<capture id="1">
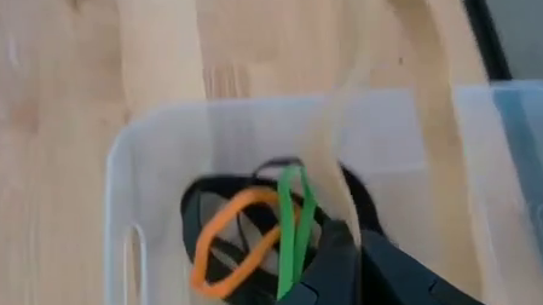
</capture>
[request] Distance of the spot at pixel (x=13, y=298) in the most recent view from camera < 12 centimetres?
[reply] No.
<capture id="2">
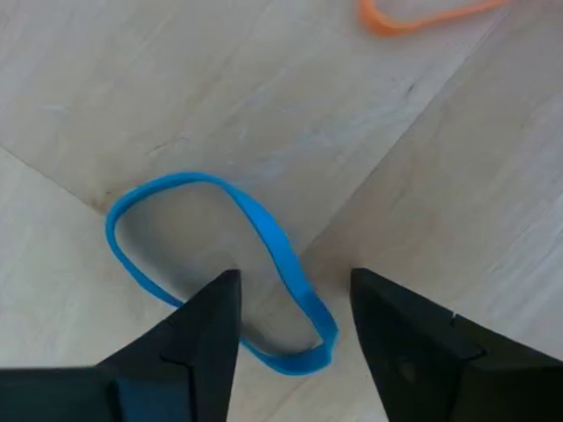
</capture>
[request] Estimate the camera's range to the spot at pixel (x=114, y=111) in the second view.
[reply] 8.9 centimetres.
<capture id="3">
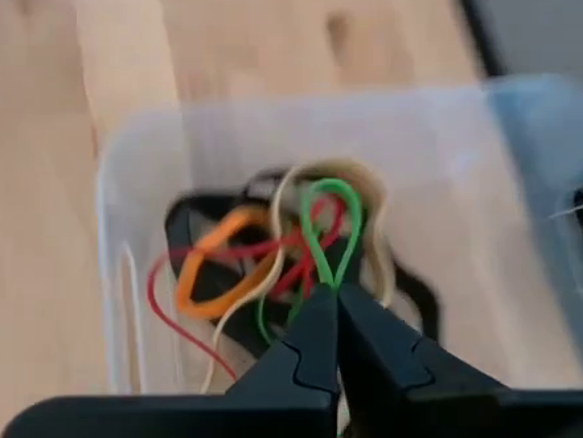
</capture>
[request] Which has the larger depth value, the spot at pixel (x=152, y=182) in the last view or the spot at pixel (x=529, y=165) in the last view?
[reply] The spot at pixel (x=529, y=165) in the last view.
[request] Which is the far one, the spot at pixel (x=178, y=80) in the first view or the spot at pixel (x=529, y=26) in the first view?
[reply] The spot at pixel (x=529, y=26) in the first view.
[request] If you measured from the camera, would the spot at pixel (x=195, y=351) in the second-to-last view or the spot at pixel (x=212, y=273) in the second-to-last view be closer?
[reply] The spot at pixel (x=195, y=351) in the second-to-last view.
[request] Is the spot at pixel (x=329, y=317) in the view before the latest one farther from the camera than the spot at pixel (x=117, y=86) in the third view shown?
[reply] No.
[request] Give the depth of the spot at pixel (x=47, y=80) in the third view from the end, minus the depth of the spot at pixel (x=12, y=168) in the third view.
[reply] 3.7 centimetres.
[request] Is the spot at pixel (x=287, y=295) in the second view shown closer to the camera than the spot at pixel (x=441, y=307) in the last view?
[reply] Yes.
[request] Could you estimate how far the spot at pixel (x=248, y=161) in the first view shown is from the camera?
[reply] 23.4 centimetres.
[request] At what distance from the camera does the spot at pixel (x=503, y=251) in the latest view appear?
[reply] 24.4 centimetres.
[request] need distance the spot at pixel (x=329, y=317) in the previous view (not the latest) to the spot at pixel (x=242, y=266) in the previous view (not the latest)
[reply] 2.9 centimetres.
